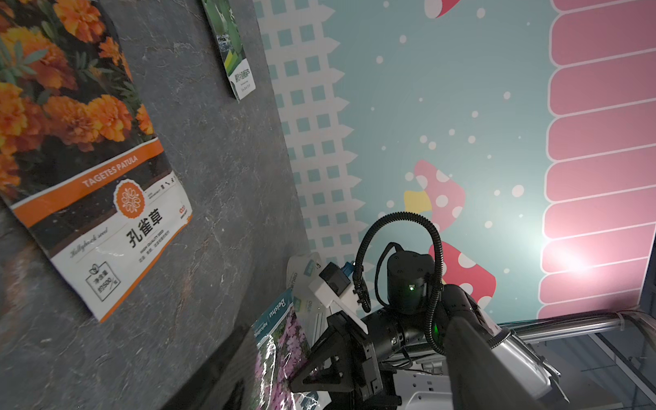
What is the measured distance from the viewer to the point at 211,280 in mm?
275

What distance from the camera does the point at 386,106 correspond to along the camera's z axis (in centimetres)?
62.2

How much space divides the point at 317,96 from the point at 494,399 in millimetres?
634

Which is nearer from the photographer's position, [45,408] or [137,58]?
[45,408]

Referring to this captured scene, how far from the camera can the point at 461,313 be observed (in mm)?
390

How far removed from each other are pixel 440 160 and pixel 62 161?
25.97 inches

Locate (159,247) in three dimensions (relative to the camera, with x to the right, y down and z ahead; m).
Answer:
(-0.121, 0.028, 0.210)

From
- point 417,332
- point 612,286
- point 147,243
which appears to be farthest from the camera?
point 612,286

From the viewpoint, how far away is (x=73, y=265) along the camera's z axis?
15.4cm

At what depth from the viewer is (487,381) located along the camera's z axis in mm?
67

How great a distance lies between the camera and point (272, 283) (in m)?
0.426

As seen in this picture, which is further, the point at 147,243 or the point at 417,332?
the point at 417,332

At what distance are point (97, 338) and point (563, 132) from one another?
85.7 cm

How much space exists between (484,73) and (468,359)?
26.59 inches

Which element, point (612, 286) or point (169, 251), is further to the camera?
point (612, 286)

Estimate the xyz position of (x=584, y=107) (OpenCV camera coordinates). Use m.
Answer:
(0.606, -0.215, 0.582)

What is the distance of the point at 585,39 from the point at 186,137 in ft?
2.633

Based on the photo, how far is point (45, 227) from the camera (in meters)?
0.144

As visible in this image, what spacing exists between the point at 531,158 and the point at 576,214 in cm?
20.5

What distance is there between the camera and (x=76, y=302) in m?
0.158

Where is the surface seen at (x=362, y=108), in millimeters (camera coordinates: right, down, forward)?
(85, -215, 628)

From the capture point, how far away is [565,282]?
0.749 m

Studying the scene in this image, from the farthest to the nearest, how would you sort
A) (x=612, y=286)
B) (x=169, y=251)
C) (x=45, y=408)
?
(x=612, y=286) → (x=169, y=251) → (x=45, y=408)
